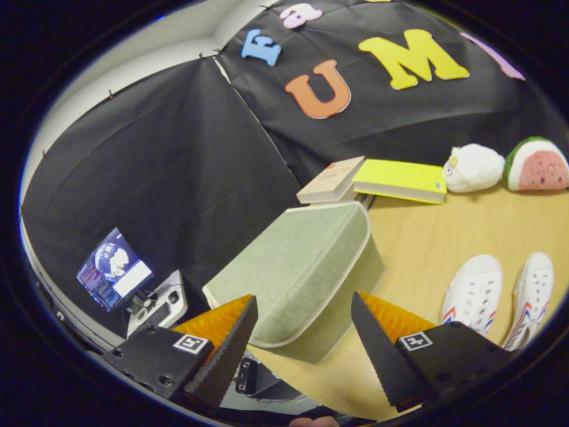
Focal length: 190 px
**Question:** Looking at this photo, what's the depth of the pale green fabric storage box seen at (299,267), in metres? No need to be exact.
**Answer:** 0.22 m

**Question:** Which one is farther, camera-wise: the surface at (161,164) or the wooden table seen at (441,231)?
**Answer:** the surface at (161,164)

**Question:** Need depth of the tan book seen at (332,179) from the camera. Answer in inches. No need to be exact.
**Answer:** 23 in

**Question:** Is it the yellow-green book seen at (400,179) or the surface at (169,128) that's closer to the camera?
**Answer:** the yellow-green book seen at (400,179)

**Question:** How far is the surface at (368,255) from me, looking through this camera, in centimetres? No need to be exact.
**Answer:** 29 cm

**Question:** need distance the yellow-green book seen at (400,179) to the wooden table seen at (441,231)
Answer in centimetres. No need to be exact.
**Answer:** 21 cm

